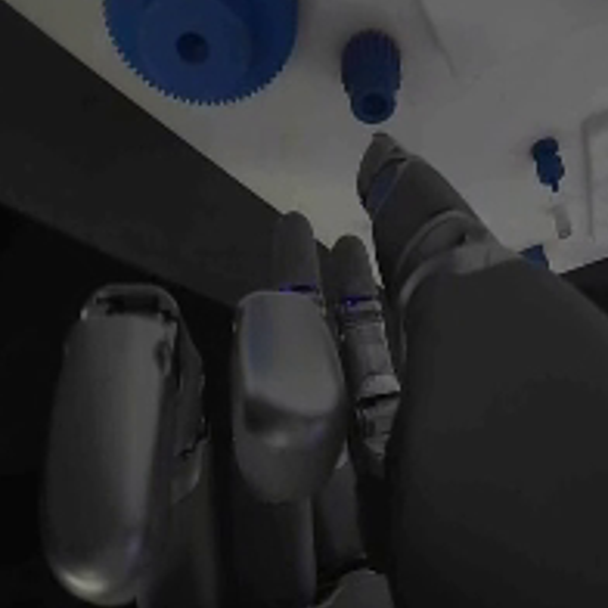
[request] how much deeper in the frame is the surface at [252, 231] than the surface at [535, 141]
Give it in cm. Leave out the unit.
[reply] 7.4
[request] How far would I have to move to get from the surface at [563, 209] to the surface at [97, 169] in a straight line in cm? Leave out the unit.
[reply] 26.5
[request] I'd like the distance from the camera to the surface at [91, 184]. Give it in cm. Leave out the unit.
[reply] 21.3
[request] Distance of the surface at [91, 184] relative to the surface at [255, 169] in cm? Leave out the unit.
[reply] 9.1
